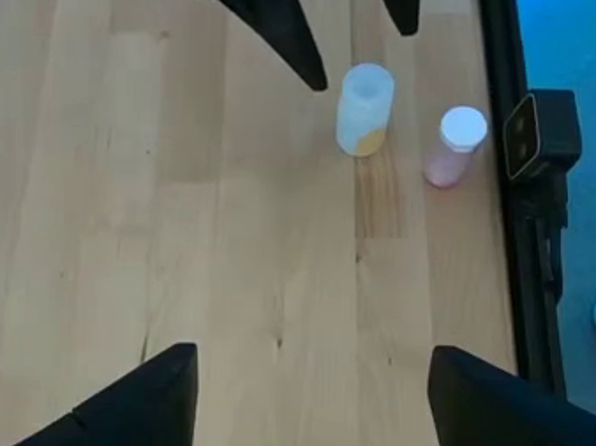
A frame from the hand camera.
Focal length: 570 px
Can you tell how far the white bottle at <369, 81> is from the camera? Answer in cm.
approximately 34.6 centimetres
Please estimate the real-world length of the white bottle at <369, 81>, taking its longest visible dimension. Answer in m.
approximately 0.063 metres
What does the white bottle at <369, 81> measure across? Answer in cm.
approximately 3.2 centimetres
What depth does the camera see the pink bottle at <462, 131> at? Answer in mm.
approximately 330 millimetres
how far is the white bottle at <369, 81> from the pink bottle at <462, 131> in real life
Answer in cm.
approximately 6.3 centimetres
